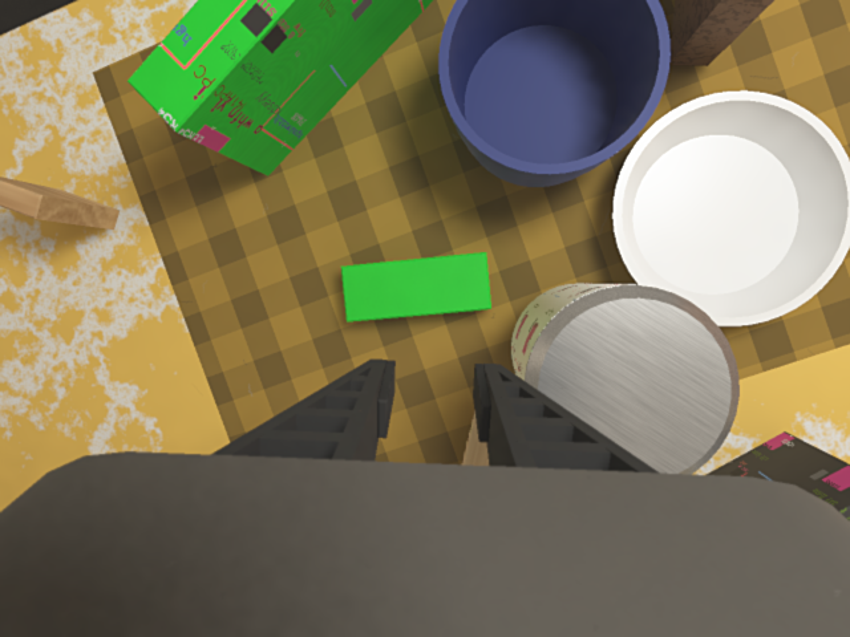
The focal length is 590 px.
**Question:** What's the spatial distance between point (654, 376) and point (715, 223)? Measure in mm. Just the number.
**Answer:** 145

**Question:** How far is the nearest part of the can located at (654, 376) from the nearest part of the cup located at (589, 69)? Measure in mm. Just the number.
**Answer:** 46

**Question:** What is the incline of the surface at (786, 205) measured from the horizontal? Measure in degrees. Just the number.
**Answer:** 0

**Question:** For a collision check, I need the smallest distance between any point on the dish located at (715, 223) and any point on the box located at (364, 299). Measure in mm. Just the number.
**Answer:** 60

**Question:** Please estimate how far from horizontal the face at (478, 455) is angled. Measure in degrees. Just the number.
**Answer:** 0

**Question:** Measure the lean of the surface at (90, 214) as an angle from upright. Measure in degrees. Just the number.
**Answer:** 0

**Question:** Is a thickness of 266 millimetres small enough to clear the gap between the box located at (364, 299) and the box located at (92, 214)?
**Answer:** No.

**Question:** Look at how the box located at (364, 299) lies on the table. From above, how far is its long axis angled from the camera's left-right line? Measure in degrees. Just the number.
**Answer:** 5

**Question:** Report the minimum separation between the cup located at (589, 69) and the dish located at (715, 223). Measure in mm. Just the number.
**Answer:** 6

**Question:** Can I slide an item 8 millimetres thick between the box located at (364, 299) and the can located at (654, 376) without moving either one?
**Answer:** Yes.

